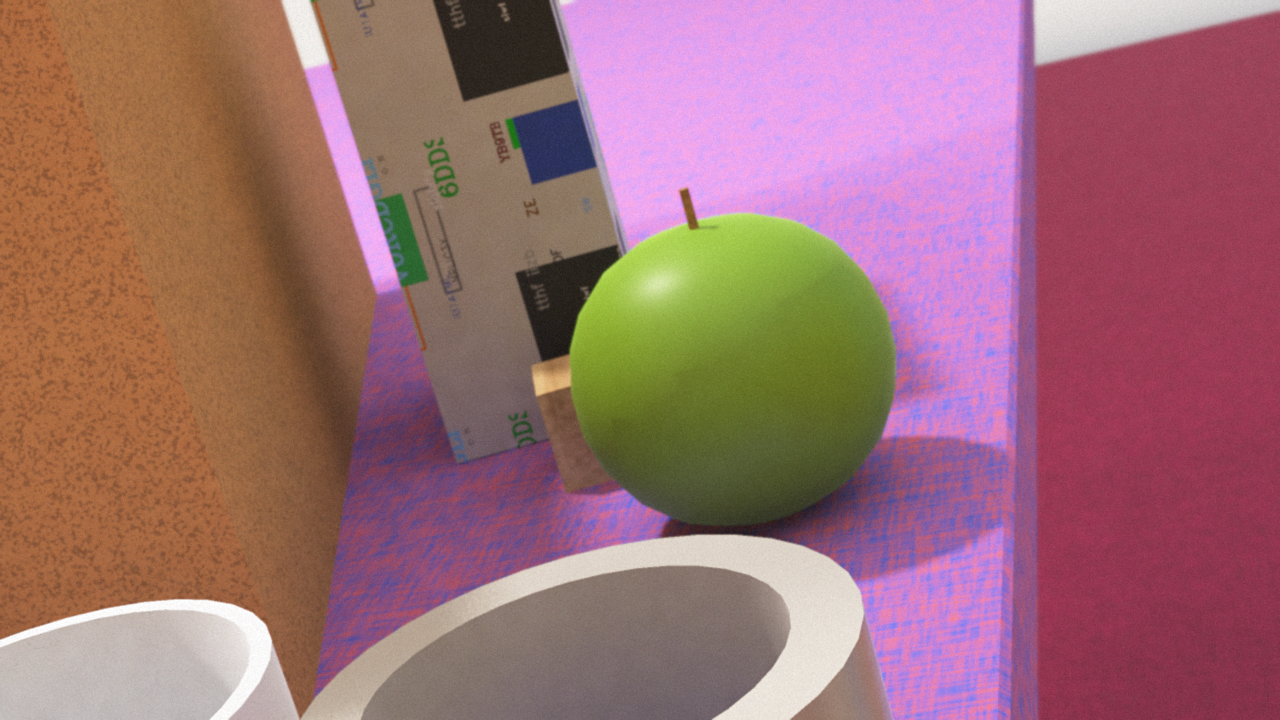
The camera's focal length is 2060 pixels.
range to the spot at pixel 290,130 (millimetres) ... 731
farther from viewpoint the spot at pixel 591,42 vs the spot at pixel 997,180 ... spot at pixel 591,42
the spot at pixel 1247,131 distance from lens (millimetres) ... 3869
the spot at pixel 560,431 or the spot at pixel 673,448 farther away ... spot at pixel 560,431
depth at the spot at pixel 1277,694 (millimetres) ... 1984
